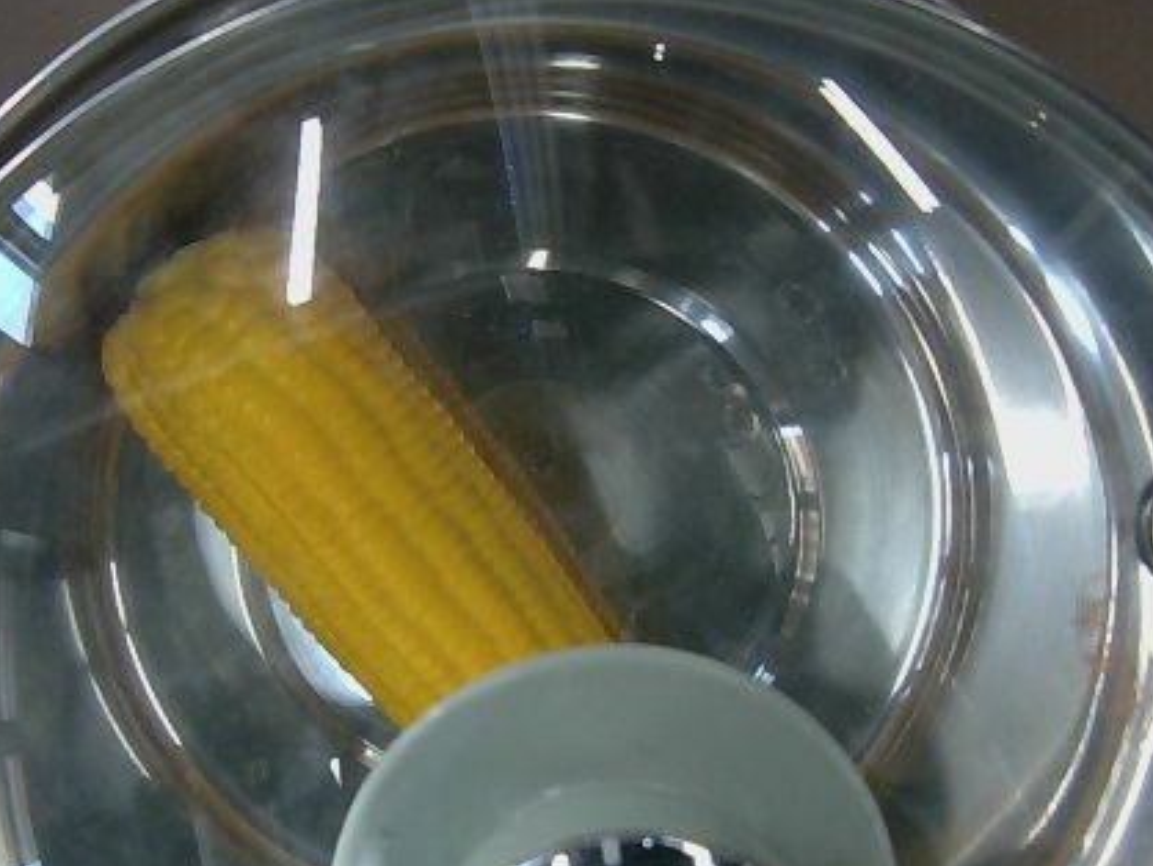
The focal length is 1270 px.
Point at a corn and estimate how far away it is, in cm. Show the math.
Pixel: (304, 428)
Endpoints: (254, 567), (452, 395)
Size in pixels = sqrt((452 - 254)^2 + (567 - 395)^2) = 262 px
Actual size: about 5.1 cm
Distance from the camera = focal length * actual size / size in pixels = 1270 * 5.1 / 262 = 24.7 cm
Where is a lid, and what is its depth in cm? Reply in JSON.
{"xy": [519, 268], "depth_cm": 25.4}
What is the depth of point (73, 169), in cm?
18.3
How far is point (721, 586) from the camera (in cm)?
29.1
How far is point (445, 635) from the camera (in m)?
0.244
